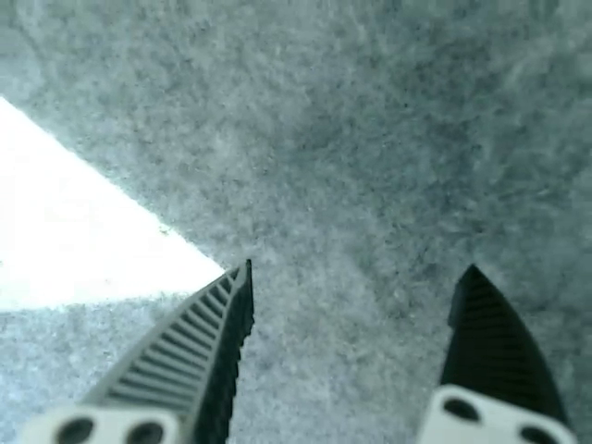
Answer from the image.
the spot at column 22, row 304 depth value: 17.5 centimetres
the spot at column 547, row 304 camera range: 16.2 centimetres
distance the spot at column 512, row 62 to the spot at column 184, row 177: 12.3 centimetres
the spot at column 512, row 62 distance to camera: 14.3 centimetres
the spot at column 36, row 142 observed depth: 16.0 centimetres
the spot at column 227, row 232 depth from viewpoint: 16.2 centimetres
